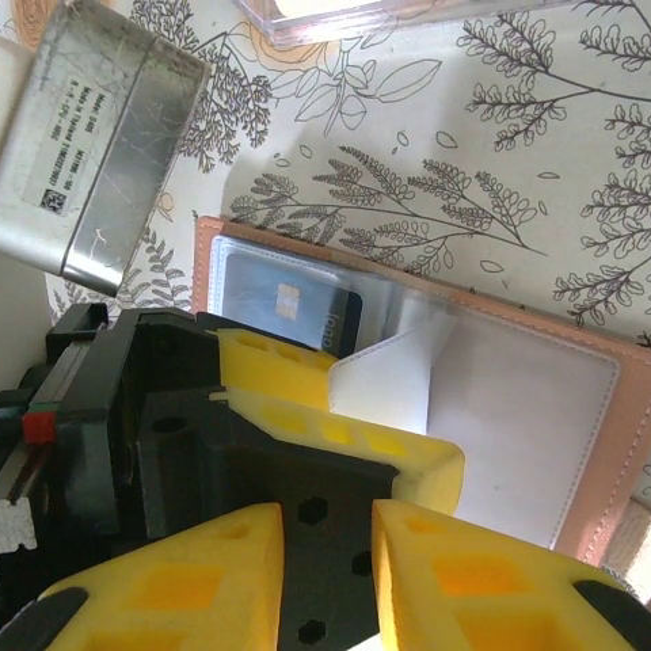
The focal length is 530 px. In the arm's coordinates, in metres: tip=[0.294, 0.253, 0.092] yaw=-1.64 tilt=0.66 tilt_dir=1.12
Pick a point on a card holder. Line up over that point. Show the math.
Card holder: at (521, 407)
Where the gripper would land: (328, 526)
Error right in the picture ≈ 0.011 m
Error up in the picture ≈ -0.001 m
Picture right, in the arm's axes = (cos(yaw), sin(yaw)) = (cos(-1.64), sin(-1.64)) = (-0.069, -0.998)
Picture up, in the arm's axes = (-sin(yaw), cos(yaw)) = (0.998, -0.069)
Move = error right × picture right + error up × picture up = 0.011 × (-0.069, -0.998) + (-0.001) × (0.998, -0.069) = (-0.002, -0.011) m
Goal = tip + move = (0.294, 0.253) + (-0.002, -0.011) = (0.292, 0.242) m
Length of the move = √((-0.002)² + (-0.011)²) = 0.011 m
Lined up to begin with (within 0.02 m)? 0.011 < 0.02, so yes
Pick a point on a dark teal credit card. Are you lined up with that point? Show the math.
Dark teal credit card: at (277, 305)
Where the gripper would land: (328, 526)
Error right in the picture ≈ -0.075 m
Error up in the picture ≈ 0.022 m
Picture right, in the arm's axes = (cos(yaw), sin(yaw)) = (cos(-1.64), sin(-1.64)) = (-0.069, -0.998)
Picture up, in the arm's axes = (-sin(yaw), cos(yaw)) = (0.998, -0.069)
Move = error right × picture right + error up × picture up = -0.075 × (-0.069, -0.998) + 0.022 × (0.998, -0.069) = (0.027, 0.073) m
Goal = tip + move = (0.294, 0.253) + (0.027, 0.073) = (0.321, 0.326) m
Length of the move = √(0.027² + 0.073²) = 0.078 m
Lined up (within 0.02 m)? 0.078 ≥ 0.02, so no
